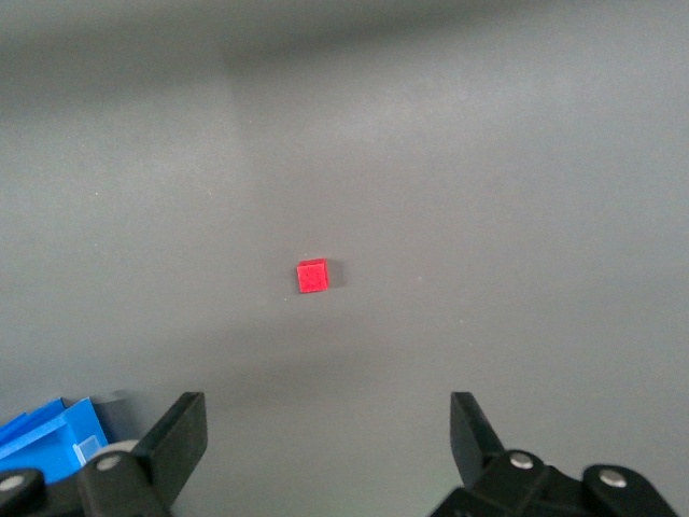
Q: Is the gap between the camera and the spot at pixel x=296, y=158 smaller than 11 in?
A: no
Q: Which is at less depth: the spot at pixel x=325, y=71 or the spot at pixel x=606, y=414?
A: the spot at pixel x=325, y=71
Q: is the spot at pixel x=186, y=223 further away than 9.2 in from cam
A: yes
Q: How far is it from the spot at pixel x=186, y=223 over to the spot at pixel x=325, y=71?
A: 10.8 in
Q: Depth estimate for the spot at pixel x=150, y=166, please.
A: 21.9 in
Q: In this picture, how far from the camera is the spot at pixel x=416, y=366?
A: 24.0 in
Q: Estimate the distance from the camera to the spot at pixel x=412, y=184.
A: 22.0 in
